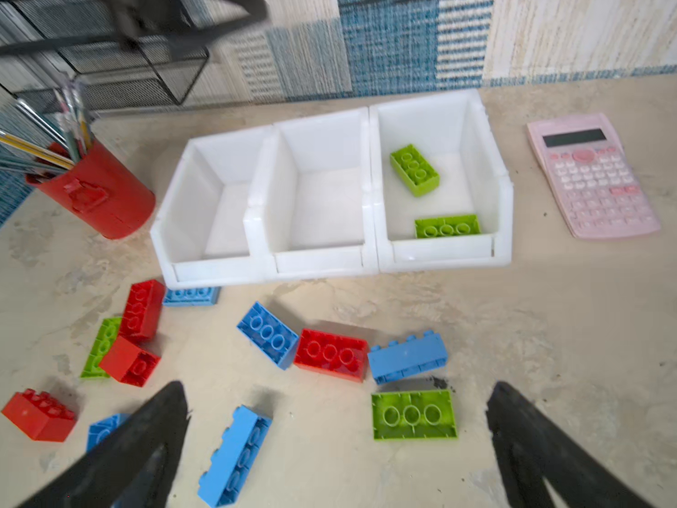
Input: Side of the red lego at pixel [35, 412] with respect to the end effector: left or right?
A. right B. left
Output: B
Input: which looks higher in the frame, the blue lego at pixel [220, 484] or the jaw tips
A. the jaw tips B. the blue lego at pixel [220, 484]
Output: A
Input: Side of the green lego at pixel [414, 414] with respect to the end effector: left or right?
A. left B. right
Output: B
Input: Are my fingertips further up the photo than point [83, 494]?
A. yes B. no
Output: A
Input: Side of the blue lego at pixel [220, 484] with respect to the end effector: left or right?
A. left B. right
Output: A
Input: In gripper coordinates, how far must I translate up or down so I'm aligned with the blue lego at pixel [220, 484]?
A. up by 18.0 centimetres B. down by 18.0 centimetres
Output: B
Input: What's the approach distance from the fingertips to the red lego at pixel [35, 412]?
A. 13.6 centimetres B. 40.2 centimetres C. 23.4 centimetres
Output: A
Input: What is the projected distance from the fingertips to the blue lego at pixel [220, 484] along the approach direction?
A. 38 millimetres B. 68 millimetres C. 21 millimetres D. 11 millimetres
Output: B
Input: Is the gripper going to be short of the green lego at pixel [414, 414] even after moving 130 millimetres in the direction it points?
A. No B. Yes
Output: A
